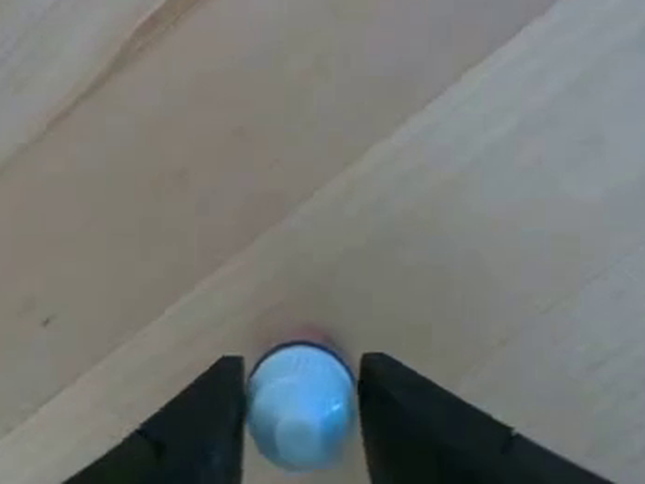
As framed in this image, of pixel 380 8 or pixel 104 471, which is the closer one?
pixel 104 471

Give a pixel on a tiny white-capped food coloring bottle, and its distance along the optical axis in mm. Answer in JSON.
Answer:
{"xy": [299, 407], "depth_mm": 85}

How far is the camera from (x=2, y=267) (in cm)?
12.1

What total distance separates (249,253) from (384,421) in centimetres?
4.8

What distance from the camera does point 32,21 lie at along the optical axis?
12.4 cm

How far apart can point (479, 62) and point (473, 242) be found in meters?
0.035

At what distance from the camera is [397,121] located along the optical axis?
0.125 meters

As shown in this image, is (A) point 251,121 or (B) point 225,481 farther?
(A) point 251,121

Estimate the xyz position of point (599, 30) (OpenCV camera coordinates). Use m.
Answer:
(0.052, -0.040, 0.126)

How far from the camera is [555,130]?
0.125 metres

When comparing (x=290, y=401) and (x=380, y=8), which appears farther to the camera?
(x=380, y=8)

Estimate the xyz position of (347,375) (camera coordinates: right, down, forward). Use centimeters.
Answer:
(0.4, 2.1, 9.4)

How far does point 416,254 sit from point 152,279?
0.177 ft

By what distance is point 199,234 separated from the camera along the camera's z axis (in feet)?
0.403

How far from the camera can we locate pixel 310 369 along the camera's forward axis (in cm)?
8.9

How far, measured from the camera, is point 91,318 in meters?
0.122

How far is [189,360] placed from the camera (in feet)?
0.399
